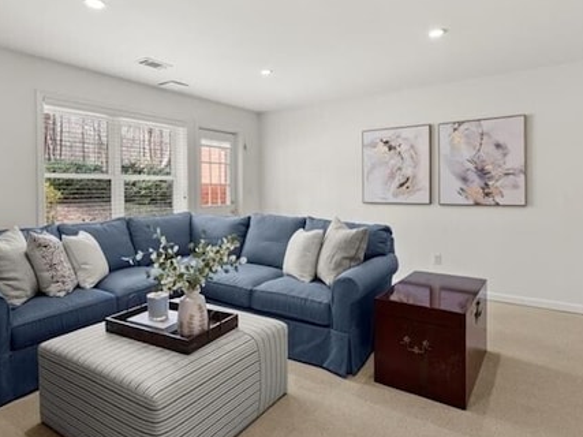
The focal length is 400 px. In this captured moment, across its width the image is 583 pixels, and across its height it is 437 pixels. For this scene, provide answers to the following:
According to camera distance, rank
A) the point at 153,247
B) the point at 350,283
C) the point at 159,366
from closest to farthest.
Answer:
the point at 159,366, the point at 350,283, the point at 153,247

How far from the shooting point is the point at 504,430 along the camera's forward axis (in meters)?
2.10

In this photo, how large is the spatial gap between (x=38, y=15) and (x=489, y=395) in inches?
145

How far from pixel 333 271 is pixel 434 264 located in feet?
6.92

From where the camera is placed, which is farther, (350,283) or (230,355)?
(350,283)

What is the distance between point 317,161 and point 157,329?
3744 mm

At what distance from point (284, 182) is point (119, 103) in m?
2.51

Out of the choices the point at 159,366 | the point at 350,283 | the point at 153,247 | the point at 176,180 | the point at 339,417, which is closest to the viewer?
the point at 159,366

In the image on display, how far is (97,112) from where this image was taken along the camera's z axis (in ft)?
12.5

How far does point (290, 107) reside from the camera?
548cm

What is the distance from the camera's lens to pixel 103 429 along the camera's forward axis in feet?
5.81

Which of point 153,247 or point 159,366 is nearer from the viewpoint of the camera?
point 159,366

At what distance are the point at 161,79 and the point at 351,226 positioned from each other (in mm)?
2507

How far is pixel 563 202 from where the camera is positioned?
386cm

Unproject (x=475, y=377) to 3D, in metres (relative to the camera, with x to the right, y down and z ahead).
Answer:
(1.13, 0.97, 2.57)

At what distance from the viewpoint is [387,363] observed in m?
2.50

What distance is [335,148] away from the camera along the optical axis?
519 centimetres

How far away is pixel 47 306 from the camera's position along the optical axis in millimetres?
2446

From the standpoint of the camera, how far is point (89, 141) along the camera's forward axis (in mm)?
3842

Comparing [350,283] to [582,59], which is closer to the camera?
[350,283]

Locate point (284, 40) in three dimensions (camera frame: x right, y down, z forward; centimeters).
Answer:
(-6, -139, 302)

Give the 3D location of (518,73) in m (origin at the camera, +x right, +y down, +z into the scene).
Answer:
(2.23, -1.45, 3.94)

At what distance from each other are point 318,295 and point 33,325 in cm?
175
